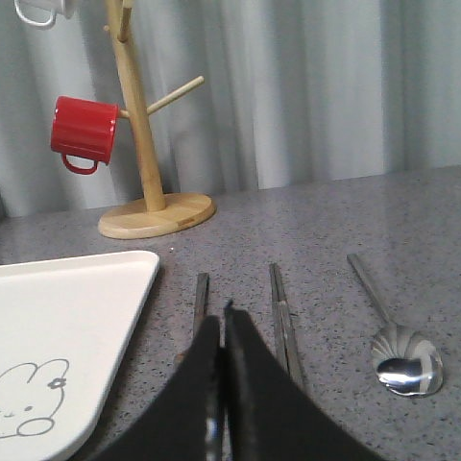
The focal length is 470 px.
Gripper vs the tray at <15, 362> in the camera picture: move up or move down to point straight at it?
Head down to aim at the tray at <15, 362>.
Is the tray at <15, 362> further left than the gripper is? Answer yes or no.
yes
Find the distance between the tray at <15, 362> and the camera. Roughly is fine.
It's 33 cm away.
